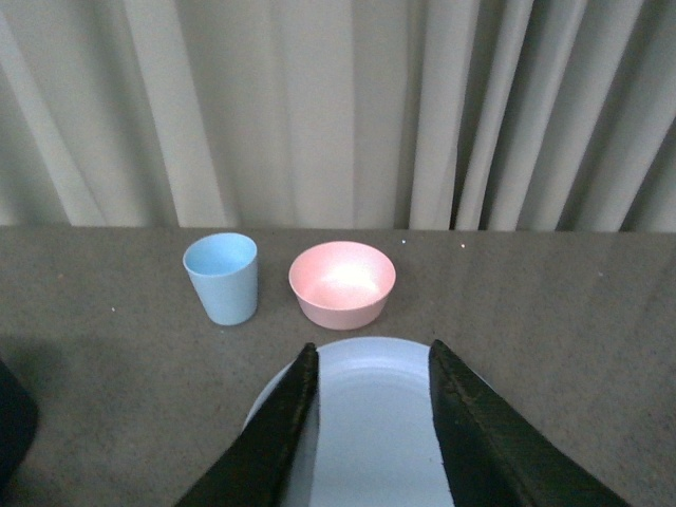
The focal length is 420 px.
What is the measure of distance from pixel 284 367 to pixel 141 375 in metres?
0.16

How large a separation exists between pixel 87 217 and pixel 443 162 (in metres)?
0.55

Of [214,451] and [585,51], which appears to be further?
[585,51]

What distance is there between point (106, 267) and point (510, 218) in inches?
22.86

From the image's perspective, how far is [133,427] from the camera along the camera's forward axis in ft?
1.24

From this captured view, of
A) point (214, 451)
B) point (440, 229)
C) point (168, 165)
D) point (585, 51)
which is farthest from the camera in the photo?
point (440, 229)

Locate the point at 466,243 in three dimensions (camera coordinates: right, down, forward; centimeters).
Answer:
(18.8, -2.2, 61.7)

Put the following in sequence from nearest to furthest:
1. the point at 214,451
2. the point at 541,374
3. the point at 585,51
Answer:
the point at 214,451
the point at 541,374
the point at 585,51

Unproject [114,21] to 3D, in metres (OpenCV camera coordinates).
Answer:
(-0.270, -0.286, 0.502)

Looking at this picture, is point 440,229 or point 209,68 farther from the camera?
point 440,229

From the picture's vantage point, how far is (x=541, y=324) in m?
0.48

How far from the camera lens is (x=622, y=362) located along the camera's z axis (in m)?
0.43

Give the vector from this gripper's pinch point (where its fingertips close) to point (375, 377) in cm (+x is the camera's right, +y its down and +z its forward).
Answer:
(2.8, 9.3, 30.6)

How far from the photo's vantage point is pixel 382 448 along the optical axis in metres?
0.35

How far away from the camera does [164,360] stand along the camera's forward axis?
441mm

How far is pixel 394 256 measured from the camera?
1.936ft

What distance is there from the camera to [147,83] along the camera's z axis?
51.2 centimetres

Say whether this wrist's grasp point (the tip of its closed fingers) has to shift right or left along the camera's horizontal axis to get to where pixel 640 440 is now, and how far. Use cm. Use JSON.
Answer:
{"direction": "right", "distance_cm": 25.5}

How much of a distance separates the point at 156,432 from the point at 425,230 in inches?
17.58

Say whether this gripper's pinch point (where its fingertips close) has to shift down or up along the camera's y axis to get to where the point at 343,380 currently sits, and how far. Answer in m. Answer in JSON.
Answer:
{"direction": "down", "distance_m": 0.095}

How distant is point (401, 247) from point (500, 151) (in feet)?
0.61

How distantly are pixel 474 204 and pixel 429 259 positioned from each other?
108 millimetres

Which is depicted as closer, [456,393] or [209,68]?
[456,393]

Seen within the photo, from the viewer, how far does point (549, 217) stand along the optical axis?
24.92 inches

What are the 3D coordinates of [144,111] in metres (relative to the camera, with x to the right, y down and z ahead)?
(-0.265, -0.201, 0.570)

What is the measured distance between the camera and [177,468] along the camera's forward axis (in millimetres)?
347

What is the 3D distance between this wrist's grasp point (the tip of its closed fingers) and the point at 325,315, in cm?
35.0
